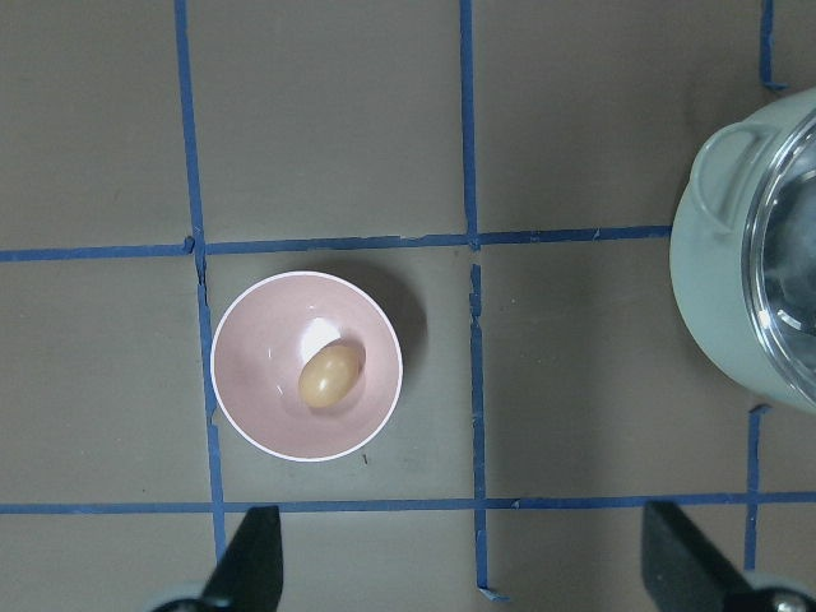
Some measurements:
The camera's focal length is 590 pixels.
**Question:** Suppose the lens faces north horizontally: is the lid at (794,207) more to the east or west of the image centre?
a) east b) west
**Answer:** a

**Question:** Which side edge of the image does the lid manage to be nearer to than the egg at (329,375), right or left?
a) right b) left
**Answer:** a

